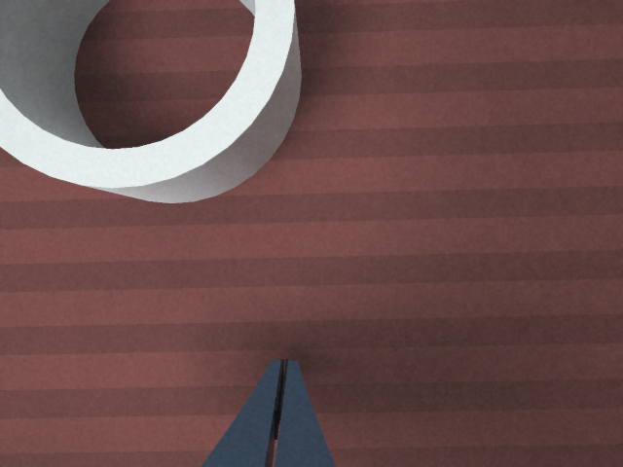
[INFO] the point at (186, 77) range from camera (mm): 168
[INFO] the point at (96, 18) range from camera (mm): 169
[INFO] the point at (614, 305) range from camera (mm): 163
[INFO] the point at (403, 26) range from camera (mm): 167
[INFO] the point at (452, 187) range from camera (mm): 165
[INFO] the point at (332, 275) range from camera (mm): 165
